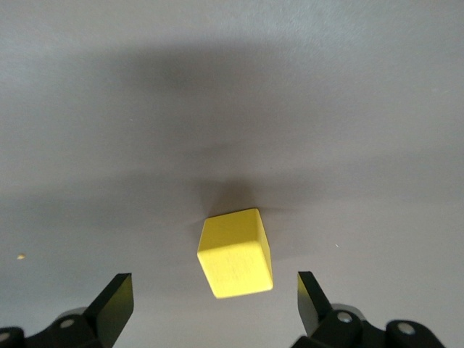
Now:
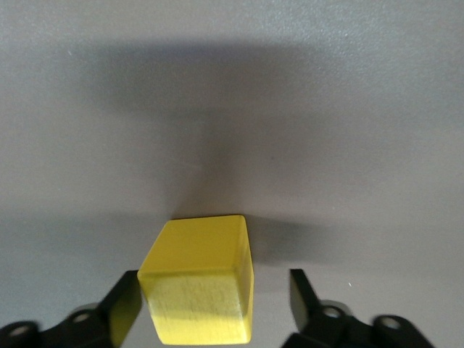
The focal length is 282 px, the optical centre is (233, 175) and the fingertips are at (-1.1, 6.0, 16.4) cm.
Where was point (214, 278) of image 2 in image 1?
[245, 250]
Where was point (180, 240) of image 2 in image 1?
[218, 230]
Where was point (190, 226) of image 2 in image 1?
[222, 220]
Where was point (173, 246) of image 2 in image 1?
[215, 234]
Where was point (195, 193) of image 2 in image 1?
[222, 197]
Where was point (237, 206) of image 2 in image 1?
[252, 203]
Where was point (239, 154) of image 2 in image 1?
[249, 168]
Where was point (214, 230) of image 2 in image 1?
[239, 220]
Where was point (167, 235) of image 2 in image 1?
[208, 228]
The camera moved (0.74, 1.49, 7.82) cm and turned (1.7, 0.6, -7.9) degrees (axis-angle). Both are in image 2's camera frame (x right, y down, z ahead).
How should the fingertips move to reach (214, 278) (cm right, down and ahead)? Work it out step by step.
Match in image 1: (245, 250)
Lens distortion: small
Without the rotation = (245, 250) rotated by (-1.7, -0.6, 7.9) degrees = (231, 260)
Shift in y = 260 - 278 = -18 px
Pixels from centre = 260 - 175 = 85 px
Depth = (focal length * move down - pixels from centre * move ahead) / shift = (282 * 1.49 - 85 * 7.82) / (-18) = (420.18 - 664.7) / (-18) = -244.52 / (-18) = 13.6 cm
Right of the camera = (x - centre x) * depth / focal length = (214 - 233) * 13.6 / 282 = -0.9 cm
Down from the camera = (y - centre y) * depth / focal length = (278 - 175) * 13.6 / 282 = 5.0 cm
From the fingertips = (right, down, depth) - fingertips = (-0.9, 5.0, 13.6) - (-1.1, 6.0, 16.4) = (0.2, -1.0, -2.8) cm
Between the fingers? maybe
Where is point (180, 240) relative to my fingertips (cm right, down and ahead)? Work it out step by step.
Match in image 1: (218, 230)
Lens distortion: small
Without the rotation = (218, 230) rotated by (-1.7, -0.6, 7.9) degrees = (207, 236)
Shift in x = 207 - 180 = 27 px
Pixels from centre = 207 - 233 = -26 px
Depth = (focal length * move right - pixels from centre * move ahead) / shift = (282 * 0.74 - (-26) * 7.82) / 27 = (208.68 - (-203.32)) / 27 = 412 / 27 = 15.3 cm
Right of the camera = (x - centre x) * depth / focal length = (180 - 233) * 15.3 / 282 = -2.9 cm
Down from the camera = (y - centre y) * depth / focal length = (240 - 175) * 15.3 / 282 = 3.5 cm
From the fingertips = (right, down, depth) - fingertips = (-2.9, 3.5, 15.3) - (-1.1, 6.0, 16.4) = (-1.8, -2.5, -1.1) cm
Between the fingers? no
